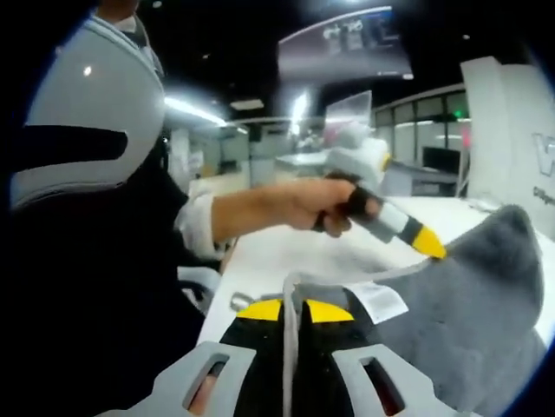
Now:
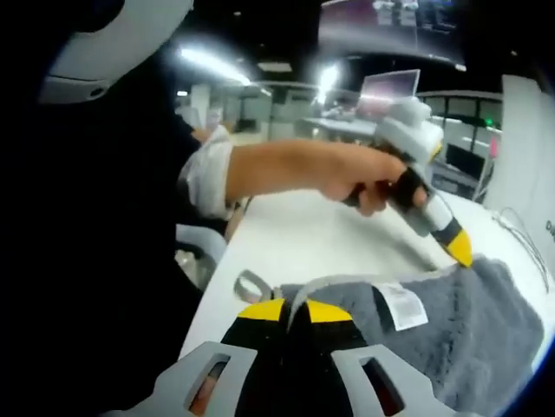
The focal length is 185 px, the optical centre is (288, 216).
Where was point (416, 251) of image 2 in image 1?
[383, 256]
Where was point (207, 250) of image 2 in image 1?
[206, 284]
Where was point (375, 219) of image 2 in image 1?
[344, 237]
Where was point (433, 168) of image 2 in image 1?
[411, 175]
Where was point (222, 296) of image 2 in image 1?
[220, 313]
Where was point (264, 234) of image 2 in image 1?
[249, 265]
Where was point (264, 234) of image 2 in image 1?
[249, 264]
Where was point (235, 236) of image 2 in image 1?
[227, 269]
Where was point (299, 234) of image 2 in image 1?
[278, 260]
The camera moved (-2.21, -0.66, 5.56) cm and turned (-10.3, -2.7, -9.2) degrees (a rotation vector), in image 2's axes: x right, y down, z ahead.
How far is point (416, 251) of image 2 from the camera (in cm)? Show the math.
Same point in image 1: (383, 256)
Lens distortion: too large to triangulate
Estimated depth ≈ 20.4 cm
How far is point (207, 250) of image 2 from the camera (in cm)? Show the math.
Same point in image 1: (206, 284)
Lens distortion: too large to triangulate
Estimated depth ≈ 31.1 cm
